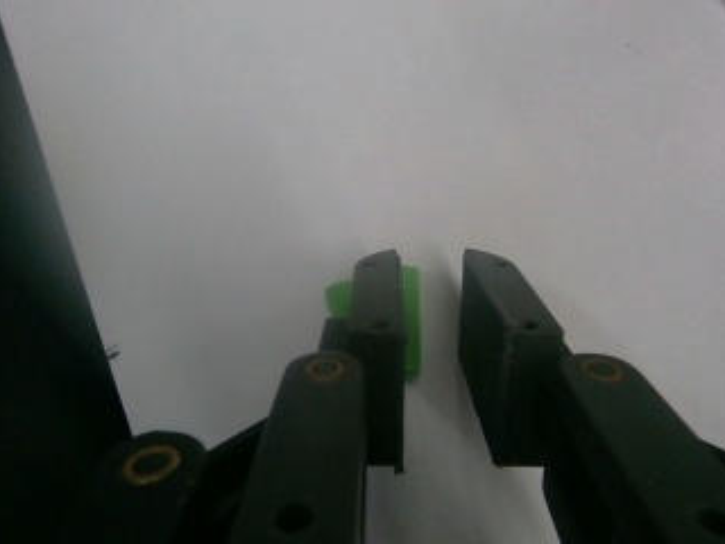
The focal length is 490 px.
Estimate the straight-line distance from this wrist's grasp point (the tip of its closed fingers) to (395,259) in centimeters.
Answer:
1.5

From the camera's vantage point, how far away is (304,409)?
62 millimetres

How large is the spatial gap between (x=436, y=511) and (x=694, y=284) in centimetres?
7.8

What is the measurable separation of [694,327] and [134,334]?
133 mm

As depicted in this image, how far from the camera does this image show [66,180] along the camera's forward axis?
5.36 inches

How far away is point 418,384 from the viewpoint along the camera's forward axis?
11.3 cm

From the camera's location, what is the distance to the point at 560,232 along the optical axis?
11.6cm

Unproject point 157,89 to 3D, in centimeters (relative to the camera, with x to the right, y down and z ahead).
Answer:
(-5.7, -5.1, 13.9)

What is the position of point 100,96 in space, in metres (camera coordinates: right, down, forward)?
(-0.073, -0.049, 0.141)

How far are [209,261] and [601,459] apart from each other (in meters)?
0.100

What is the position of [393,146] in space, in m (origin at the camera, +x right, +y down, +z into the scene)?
(0.008, -0.032, 0.126)

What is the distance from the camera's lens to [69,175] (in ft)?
0.447

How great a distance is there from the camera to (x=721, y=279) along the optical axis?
0.109 metres

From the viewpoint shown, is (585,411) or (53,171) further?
(53,171)

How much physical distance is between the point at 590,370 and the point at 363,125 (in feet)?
0.283

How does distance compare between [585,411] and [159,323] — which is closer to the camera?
[585,411]

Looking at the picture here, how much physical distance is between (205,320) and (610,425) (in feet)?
0.312

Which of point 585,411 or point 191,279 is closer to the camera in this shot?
point 585,411

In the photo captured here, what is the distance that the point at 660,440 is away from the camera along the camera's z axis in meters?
0.053

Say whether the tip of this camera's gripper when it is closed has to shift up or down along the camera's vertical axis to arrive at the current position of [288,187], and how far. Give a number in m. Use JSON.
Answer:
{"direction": "up", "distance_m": 0.028}

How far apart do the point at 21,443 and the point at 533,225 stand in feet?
0.453

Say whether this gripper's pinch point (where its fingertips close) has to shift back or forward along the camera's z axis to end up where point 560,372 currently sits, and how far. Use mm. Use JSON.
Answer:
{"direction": "back", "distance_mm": 45}

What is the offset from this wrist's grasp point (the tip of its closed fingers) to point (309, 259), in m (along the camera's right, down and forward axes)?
(-0.027, -0.009, 0.011)

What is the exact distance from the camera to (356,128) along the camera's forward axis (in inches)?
5.07

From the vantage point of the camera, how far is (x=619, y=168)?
4.63 inches
